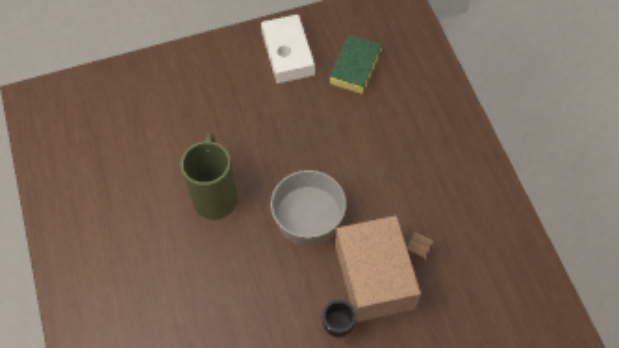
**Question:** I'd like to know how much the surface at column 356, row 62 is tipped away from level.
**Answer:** ~0°.

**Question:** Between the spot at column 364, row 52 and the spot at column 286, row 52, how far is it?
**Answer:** ~5 inches.

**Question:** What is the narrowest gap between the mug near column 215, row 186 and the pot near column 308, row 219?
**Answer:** ~2 inches.

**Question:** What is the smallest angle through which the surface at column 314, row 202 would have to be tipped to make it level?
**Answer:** ~0°.

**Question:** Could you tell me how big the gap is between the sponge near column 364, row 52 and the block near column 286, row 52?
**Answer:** ~1 inch.

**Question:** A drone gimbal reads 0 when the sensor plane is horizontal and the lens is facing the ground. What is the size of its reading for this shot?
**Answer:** ~29°.

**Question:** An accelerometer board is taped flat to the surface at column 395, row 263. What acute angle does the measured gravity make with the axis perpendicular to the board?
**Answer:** ~0°.

